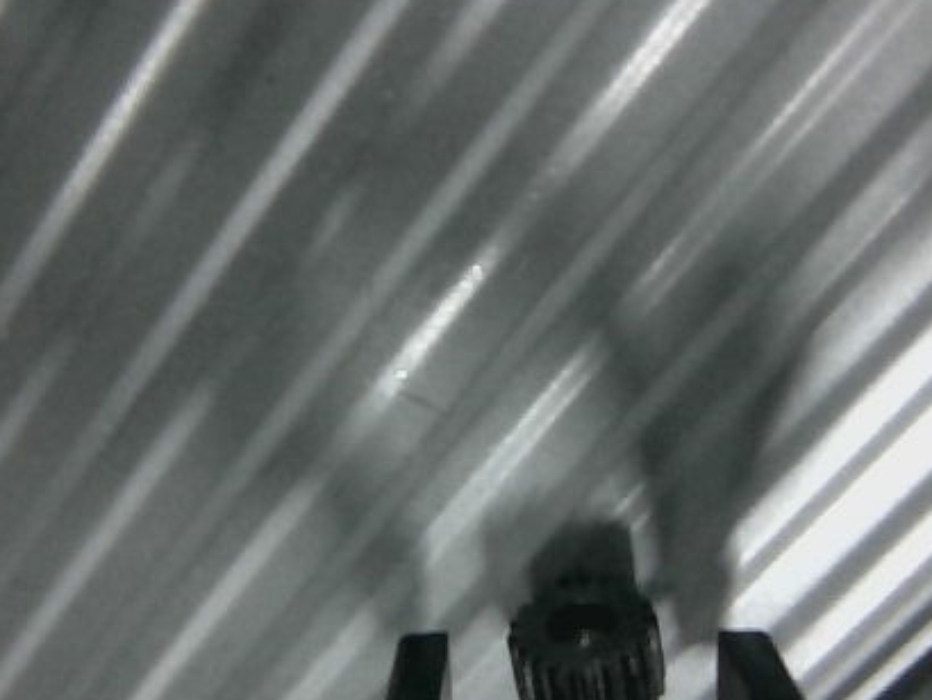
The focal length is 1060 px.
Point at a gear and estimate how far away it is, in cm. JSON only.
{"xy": [583, 639], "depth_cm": 15.2}
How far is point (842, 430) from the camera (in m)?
0.152
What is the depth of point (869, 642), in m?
0.164
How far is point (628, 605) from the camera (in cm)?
15.5
